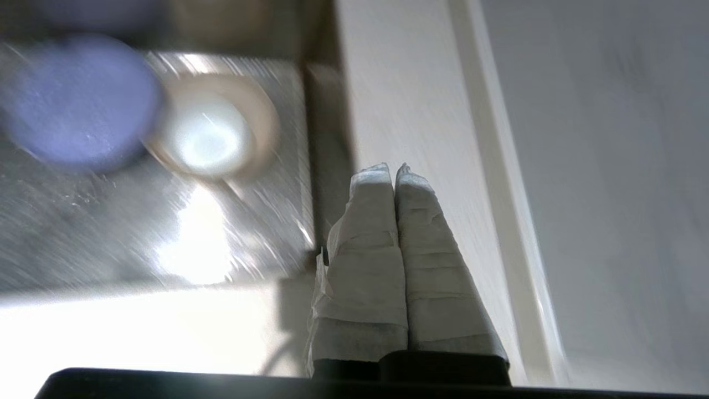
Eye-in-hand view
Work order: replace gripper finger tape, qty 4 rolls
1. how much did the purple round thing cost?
Can't tell its price from a photo.
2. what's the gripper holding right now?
nothing, fingers look empty
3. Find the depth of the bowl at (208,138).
About 56.3 cm
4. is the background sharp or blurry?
blurry, looks like motion blur
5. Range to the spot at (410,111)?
About 44.6 cm
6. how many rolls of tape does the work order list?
4 rolls
